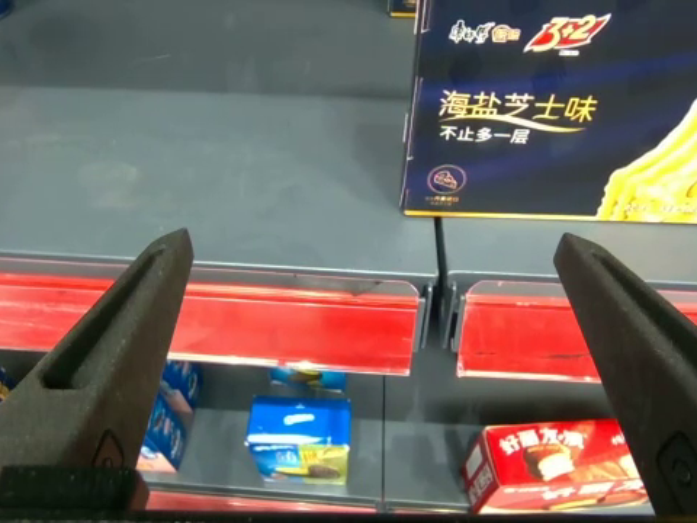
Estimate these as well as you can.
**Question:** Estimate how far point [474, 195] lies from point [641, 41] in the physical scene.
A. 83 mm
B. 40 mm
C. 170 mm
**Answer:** A.

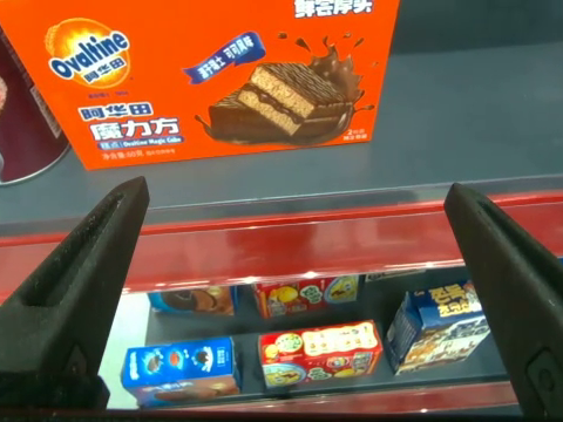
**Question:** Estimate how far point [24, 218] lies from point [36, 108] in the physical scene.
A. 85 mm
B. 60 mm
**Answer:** B.

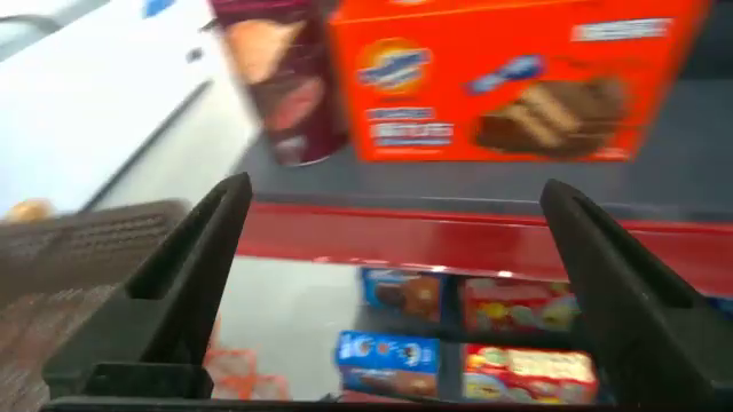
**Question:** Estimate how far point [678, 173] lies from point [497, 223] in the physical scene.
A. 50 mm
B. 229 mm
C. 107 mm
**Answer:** C.

